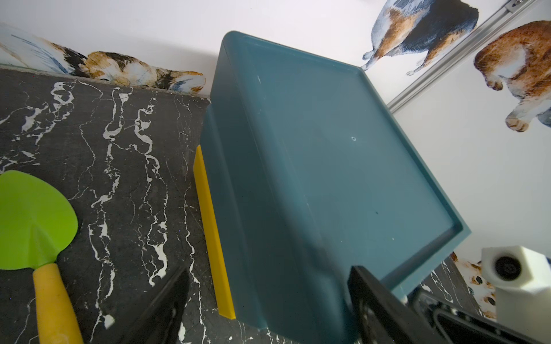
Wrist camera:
Input: Estimate the distance between the camera and the surface at <65, 67>. No need to be exact. Reply in plain English.
Output: It's 13in away.
Input: Estimate the distance between the camera and the surface at <50, 321>. No need to be exact. Reply in plain English.
Output: It's 7in away.
Input: Estimate the distance between the camera and the surface at <359, 215>. No need to be exact. Reply in plain English.
Output: It's 5in away.
Input: Estimate the distance between the camera and the surface at <459, 145>. No need to be exact. Reply in plain English.
Output: It's 22in away.
